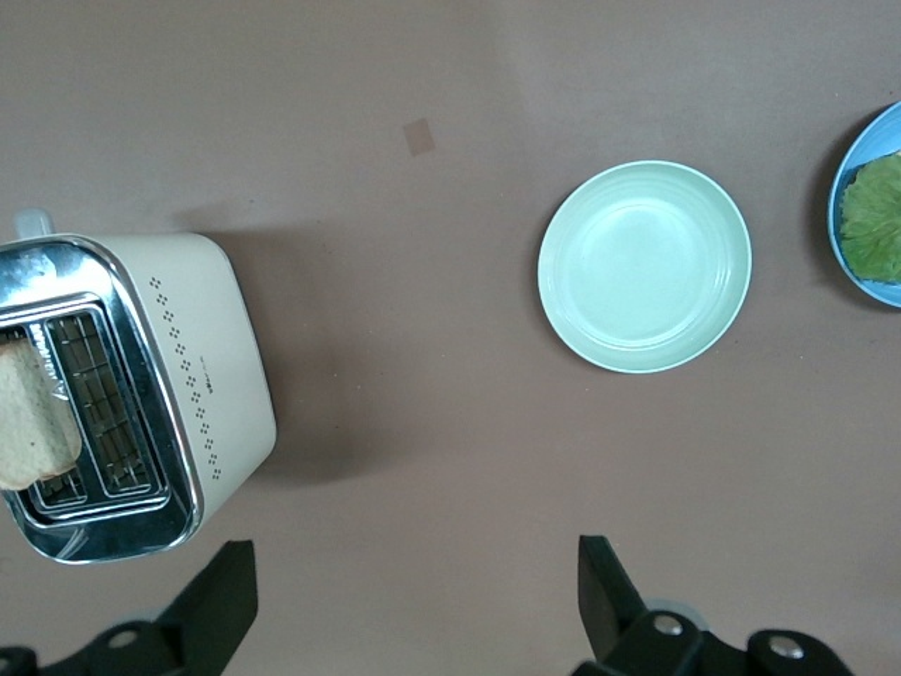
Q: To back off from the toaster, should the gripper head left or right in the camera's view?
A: Right
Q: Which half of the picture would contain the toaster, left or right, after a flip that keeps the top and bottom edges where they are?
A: Right
